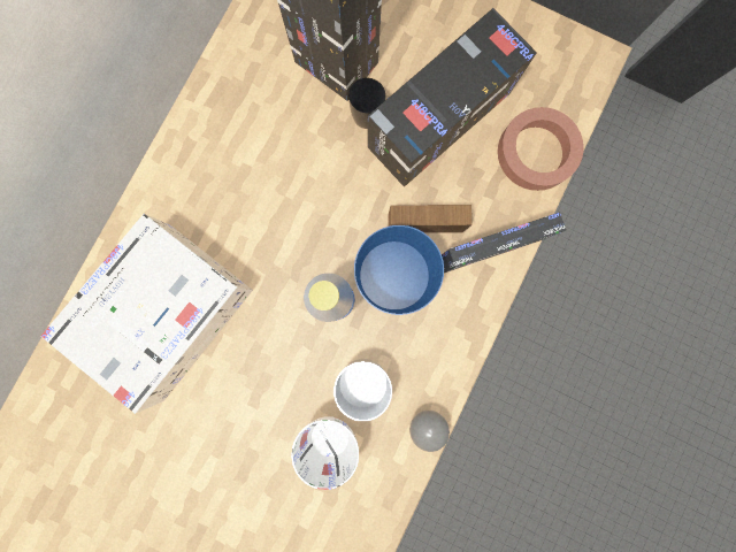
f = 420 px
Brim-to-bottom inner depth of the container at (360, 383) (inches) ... 2.2 in
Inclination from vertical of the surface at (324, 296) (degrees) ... 90 degrees
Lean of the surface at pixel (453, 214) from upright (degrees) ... 90 degrees
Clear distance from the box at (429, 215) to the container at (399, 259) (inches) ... 0.3 in
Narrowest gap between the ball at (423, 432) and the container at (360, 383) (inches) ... 1.7 in
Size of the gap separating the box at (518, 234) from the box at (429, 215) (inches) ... 0.8 in
